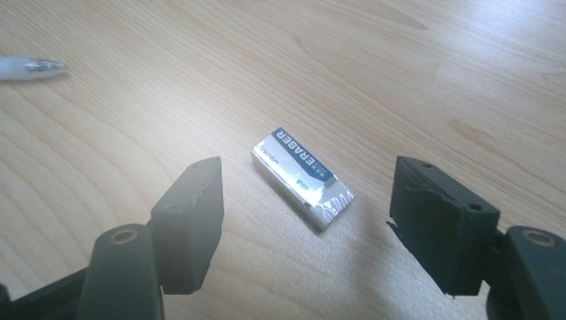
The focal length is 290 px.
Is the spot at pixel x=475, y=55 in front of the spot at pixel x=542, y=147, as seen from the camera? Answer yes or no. no
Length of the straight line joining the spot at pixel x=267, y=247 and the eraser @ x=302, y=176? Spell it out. three centimetres
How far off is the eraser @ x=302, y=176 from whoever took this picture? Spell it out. eleven centimetres
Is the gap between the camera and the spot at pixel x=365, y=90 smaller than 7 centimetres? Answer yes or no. no
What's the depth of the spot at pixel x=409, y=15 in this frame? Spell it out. seventeen centimetres
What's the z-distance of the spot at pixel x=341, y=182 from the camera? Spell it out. eleven centimetres
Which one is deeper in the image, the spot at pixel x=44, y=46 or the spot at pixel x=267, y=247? the spot at pixel x=44, y=46
